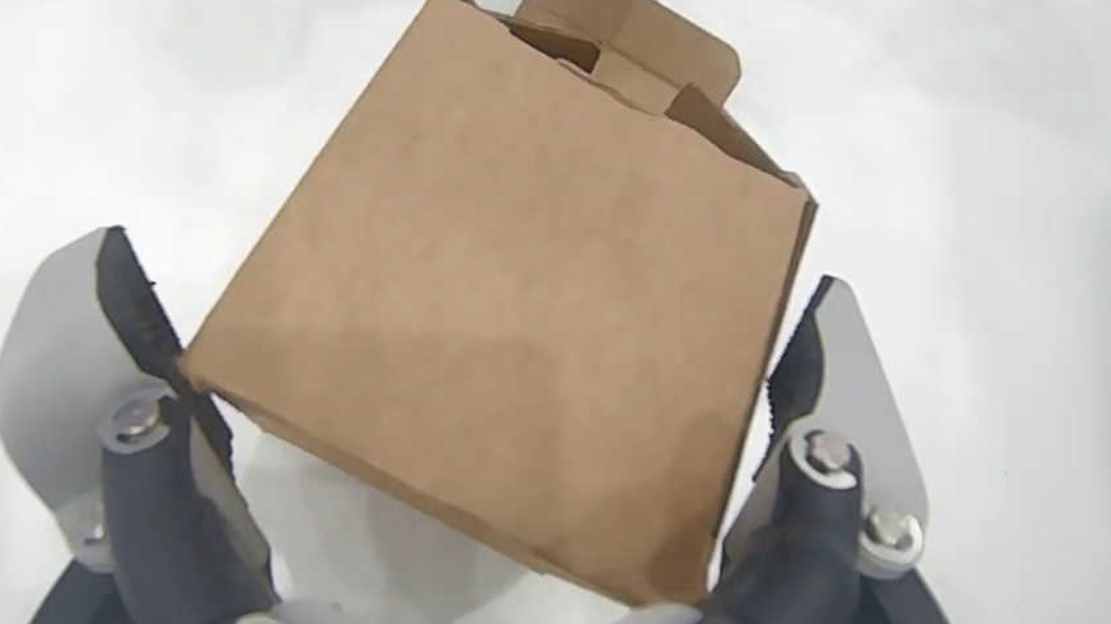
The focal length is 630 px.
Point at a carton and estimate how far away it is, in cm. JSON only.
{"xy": [512, 302], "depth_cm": 9.5}
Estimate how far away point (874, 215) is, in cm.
22.2
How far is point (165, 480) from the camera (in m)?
0.074
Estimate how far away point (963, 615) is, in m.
0.174
